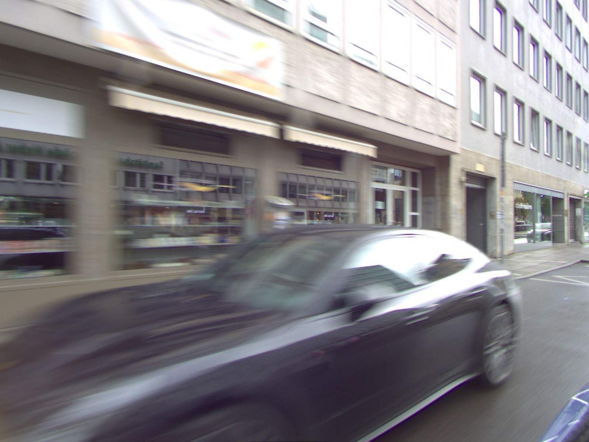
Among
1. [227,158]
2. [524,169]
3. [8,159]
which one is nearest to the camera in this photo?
[227,158]

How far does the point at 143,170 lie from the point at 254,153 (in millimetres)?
6527

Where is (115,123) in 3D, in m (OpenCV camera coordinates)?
(-2.69, -1.40, 5.45)

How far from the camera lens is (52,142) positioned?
16.2 ft

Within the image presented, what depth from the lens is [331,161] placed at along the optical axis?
952 centimetres

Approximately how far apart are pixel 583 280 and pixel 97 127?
36.8ft

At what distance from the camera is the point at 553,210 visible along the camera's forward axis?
19.0 metres

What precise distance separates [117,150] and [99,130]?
35 centimetres

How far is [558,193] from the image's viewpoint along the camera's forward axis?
19452 mm

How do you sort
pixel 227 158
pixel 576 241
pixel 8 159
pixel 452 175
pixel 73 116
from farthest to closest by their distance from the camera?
pixel 576 241, pixel 452 175, pixel 8 159, pixel 227 158, pixel 73 116

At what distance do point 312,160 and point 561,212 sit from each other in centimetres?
1779

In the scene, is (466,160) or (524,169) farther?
(524,169)

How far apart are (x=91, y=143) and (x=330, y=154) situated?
17.1 feet

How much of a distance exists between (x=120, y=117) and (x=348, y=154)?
5.26 metres

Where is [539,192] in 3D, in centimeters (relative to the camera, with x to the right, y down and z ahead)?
(1169, -131, 1754)

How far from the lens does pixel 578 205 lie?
76.6ft

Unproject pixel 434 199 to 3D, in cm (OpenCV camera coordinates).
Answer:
(456, -68, 1192)

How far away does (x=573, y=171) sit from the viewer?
21470mm

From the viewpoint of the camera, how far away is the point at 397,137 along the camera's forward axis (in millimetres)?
9680

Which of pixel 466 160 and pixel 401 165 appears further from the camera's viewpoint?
pixel 466 160

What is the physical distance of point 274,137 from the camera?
7.46 m

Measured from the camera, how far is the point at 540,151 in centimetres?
1752

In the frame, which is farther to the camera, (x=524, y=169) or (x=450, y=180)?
(x=524, y=169)
